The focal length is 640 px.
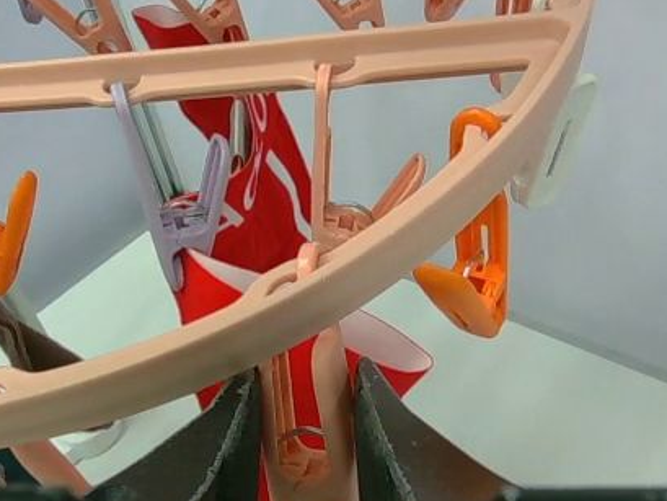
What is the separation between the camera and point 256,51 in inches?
5.78

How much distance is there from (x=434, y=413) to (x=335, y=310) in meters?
0.497

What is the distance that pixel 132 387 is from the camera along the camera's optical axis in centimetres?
10.8

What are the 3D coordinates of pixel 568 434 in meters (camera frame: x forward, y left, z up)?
(0.548, -0.204, -0.160)

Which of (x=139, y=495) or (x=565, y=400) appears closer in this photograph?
(x=139, y=495)

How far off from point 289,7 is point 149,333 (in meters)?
0.380

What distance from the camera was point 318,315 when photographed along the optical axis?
0.114 meters

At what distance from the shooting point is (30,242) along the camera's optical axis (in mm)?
797

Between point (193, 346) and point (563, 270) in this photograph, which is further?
point (563, 270)

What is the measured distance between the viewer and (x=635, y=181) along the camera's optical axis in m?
0.518

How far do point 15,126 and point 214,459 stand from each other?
0.768 metres

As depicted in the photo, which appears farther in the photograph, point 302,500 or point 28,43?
point 28,43

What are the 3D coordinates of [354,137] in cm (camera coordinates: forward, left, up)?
(68.9, -2.2, 11.9)

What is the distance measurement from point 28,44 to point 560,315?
660 millimetres

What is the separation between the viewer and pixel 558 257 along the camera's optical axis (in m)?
0.605

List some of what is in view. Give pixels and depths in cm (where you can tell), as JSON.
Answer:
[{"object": "hanger", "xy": [124, 377]}, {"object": "salmon clip", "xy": [310, 462], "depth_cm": 13.7}, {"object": "red-and-white sock", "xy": [269, 209]}]

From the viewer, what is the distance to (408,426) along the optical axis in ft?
0.329

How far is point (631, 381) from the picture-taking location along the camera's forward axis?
58.1 cm
